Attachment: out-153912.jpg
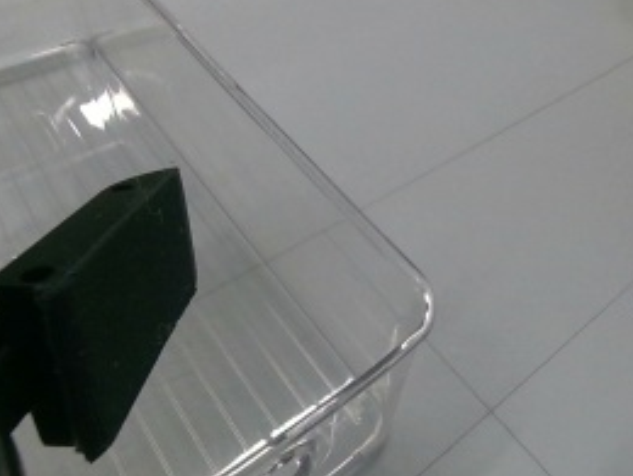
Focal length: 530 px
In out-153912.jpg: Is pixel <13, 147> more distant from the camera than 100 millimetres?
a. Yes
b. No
a. Yes

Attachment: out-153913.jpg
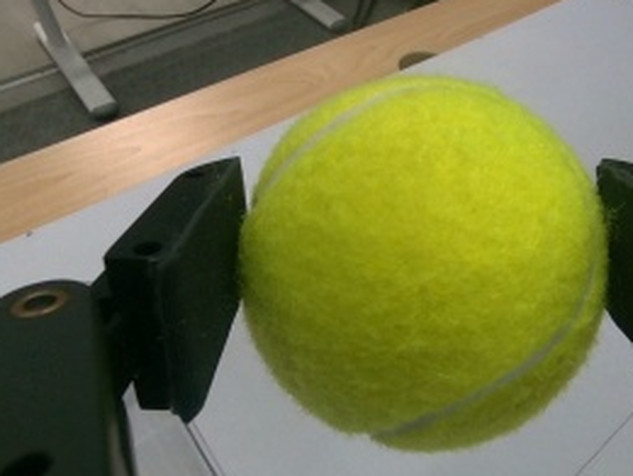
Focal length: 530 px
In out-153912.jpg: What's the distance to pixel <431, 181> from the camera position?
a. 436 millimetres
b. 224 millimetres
b. 224 millimetres

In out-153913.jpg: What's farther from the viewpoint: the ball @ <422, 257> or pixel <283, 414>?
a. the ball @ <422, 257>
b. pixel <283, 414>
b. pixel <283, 414>

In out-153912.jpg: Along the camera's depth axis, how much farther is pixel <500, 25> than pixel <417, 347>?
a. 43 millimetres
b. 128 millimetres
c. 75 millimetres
b. 128 millimetres

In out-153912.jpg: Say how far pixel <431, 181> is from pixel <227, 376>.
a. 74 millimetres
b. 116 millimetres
b. 116 millimetres

